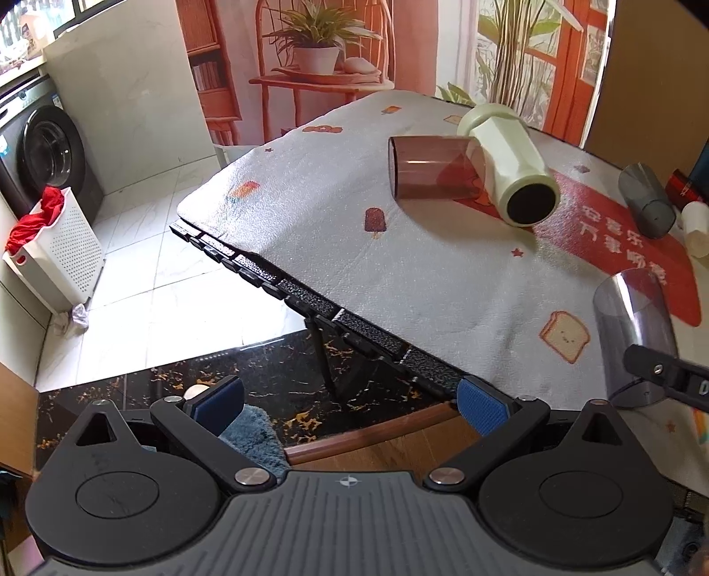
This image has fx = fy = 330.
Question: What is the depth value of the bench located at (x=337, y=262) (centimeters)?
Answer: 28.6 centimeters

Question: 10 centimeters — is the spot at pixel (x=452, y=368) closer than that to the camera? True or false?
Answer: False

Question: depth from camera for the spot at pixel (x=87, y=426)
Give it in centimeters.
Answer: 6.7 centimeters

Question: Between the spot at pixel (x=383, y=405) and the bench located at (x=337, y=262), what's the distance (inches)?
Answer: 19.9 inches

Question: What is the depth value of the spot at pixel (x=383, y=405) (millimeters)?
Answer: 707 millimeters

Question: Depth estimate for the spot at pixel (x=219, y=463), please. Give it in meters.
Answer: 0.064 meters

